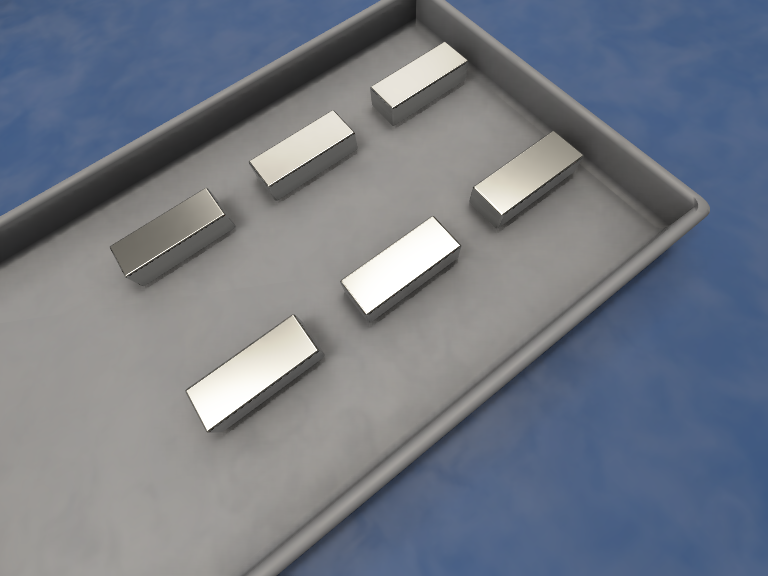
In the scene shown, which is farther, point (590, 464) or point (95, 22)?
point (95, 22)

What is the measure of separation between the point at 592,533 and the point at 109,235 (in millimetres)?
436

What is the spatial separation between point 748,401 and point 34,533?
49.6 cm

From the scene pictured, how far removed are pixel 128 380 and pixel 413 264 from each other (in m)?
0.232

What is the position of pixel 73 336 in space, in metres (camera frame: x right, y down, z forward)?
(-0.247, 0.039, 0.295)

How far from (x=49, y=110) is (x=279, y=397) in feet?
1.349

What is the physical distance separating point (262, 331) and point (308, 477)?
110mm

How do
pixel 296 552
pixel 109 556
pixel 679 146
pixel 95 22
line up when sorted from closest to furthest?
1. pixel 296 552
2. pixel 109 556
3. pixel 679 146
4. pixel 95 22

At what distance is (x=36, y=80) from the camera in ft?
1.358

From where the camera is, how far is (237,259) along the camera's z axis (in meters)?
0.310

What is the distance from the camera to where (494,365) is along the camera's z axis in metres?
0.266

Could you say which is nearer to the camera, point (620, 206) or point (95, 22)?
point (620, 206)

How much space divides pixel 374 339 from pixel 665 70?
391 millimetres

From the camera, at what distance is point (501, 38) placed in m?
0.393

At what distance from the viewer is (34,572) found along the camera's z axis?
240 millimetres

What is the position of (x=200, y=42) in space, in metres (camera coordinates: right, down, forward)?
(-0.208, -0.278, 0.419)

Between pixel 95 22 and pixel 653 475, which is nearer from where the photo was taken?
pixel 653 475

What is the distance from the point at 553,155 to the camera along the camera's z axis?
301 mm

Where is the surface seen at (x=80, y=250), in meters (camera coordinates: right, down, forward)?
(-0.264, -0.033, 0.322)

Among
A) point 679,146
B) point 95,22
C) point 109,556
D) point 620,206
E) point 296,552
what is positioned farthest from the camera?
point 95,22

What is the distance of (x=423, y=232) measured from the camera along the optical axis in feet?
0.930

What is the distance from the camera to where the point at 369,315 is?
26.6 centimetres

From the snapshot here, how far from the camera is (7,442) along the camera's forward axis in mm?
270
